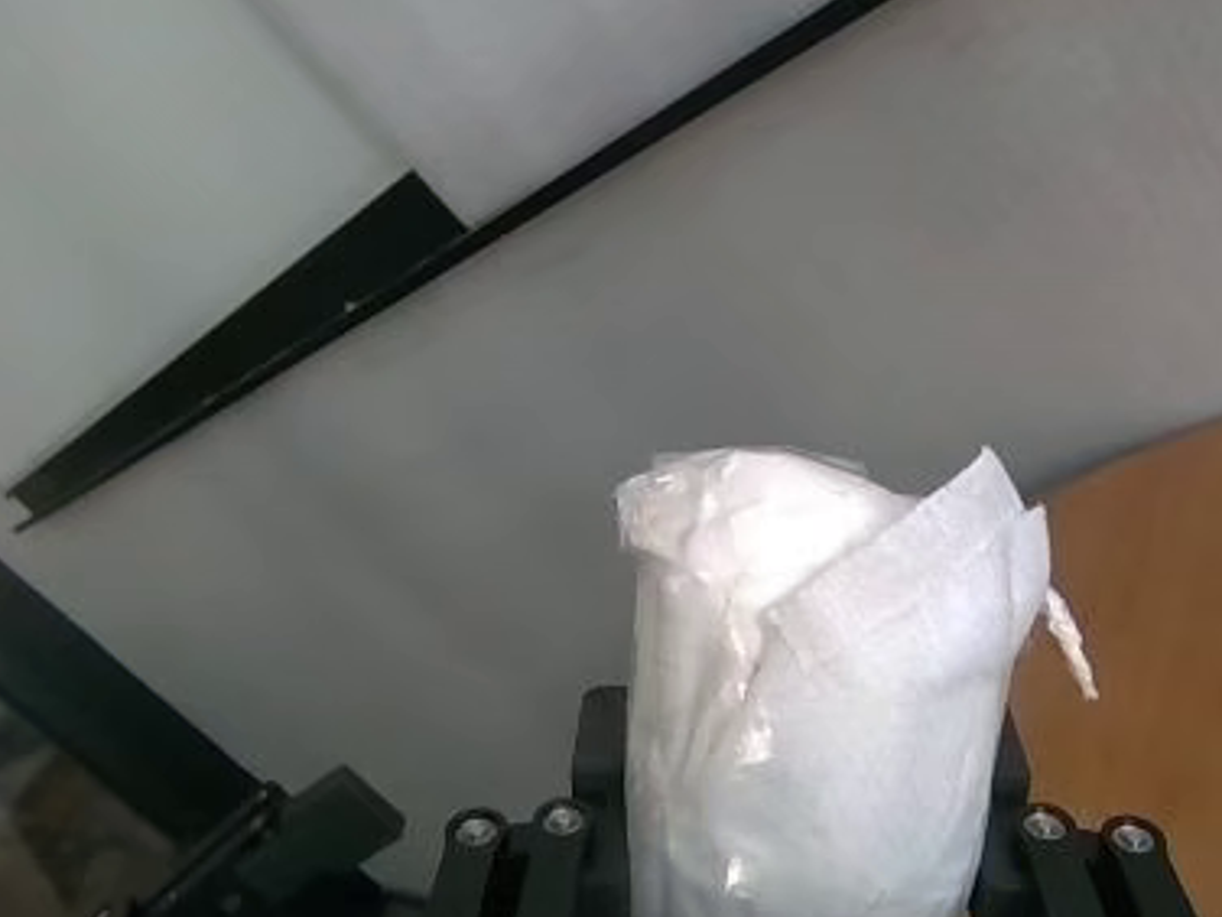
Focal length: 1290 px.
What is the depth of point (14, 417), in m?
1.451
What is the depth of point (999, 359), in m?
0.612
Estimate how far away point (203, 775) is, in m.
2.241
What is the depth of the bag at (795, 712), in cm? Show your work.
True size ≈ 4.1 cm
Endpoints: (630, 718), (1006, 705)
Size in the image = √((1006 - 630)² + (718 - 705)²) = 376 px
Depth = focal length × true size / size in the image = 1290 × 4.1 / 376 = 14.1 cm
